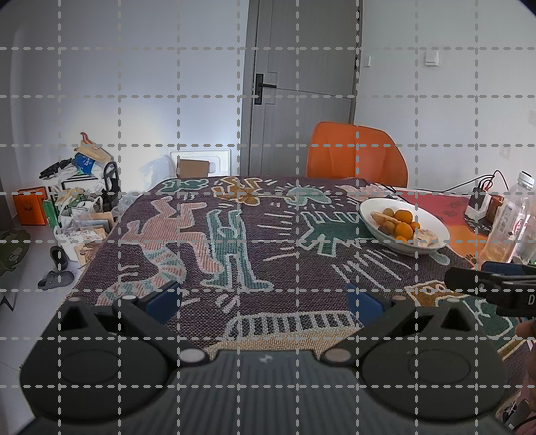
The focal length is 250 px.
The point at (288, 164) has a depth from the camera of 1.93 metres.
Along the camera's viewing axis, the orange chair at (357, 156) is 0.99 metres out.
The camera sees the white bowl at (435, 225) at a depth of 0.46 metres.
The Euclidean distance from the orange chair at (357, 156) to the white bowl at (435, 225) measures 0.61 metres.
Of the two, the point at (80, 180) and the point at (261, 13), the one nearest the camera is the point at (261, 13).
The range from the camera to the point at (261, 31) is 1.39 metres.
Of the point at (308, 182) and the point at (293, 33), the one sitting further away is the point at (293, 33).
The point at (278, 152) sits 1.87 metres from the camera.
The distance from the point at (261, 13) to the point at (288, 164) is 1.24 metres.
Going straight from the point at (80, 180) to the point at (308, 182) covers 1.77 metres.
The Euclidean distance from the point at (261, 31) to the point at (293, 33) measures 0.23 metres.
